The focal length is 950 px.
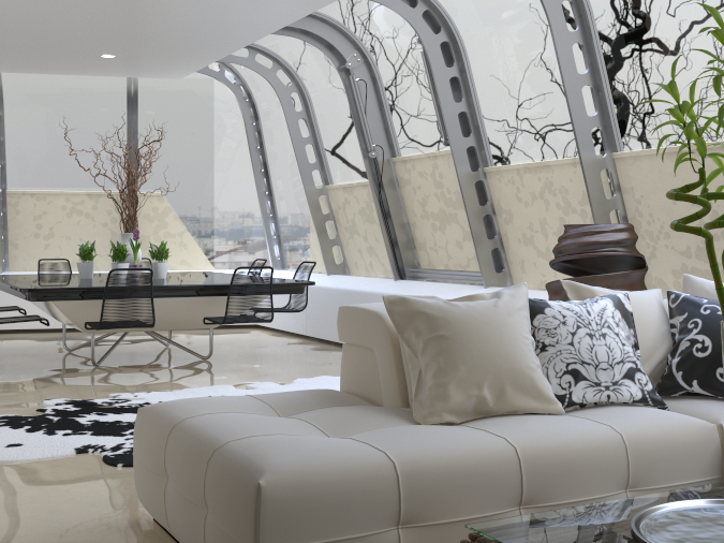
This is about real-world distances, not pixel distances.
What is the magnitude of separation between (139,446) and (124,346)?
6.55m

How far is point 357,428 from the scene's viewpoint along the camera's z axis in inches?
134

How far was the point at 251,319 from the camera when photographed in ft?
26.6

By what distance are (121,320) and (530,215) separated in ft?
10.9

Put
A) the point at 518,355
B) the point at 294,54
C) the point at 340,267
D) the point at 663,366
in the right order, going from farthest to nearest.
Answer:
1. the point at 340,267
2. the point at 294,54
3. the point at 663,366
4. the point at 518,355

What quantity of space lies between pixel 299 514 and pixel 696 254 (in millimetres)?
4268

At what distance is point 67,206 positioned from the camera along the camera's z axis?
11702 mm

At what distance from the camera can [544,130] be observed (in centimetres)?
723

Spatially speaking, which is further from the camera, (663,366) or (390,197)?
(390,197)

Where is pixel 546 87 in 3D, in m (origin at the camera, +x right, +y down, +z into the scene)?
(1.38, -1.37, 7.06)

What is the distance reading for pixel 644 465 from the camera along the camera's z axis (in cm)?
336

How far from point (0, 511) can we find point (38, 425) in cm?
182

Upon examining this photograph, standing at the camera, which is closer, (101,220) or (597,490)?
(597,490)

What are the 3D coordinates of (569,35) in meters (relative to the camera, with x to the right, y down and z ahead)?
(1.41, -1.60, 6.43)

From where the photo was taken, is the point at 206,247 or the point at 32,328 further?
the point at 206,247

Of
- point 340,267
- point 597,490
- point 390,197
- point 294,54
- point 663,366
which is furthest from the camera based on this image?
point 340,267

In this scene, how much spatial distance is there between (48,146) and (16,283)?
3.97 metres

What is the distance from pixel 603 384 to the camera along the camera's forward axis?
3690 millimetres

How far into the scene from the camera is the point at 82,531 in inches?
147

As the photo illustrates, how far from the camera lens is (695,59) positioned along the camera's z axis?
19.0ft

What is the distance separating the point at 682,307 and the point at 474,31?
160 inches

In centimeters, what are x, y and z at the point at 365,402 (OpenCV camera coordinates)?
(1, 54, 395)

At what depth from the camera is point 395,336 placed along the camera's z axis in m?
3.88
